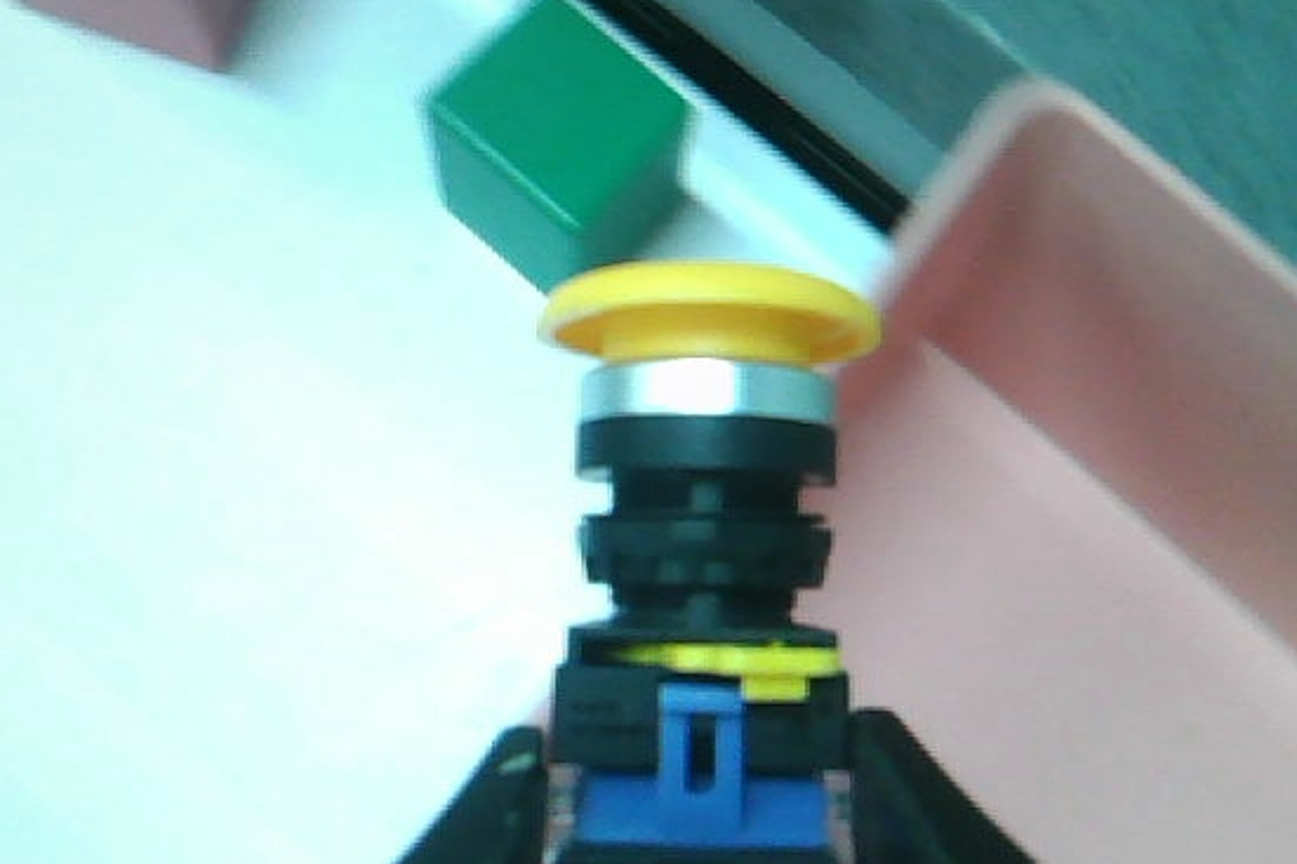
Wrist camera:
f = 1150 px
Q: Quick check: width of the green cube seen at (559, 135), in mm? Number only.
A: 63
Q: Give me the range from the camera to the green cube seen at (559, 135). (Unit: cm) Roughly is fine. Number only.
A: 28
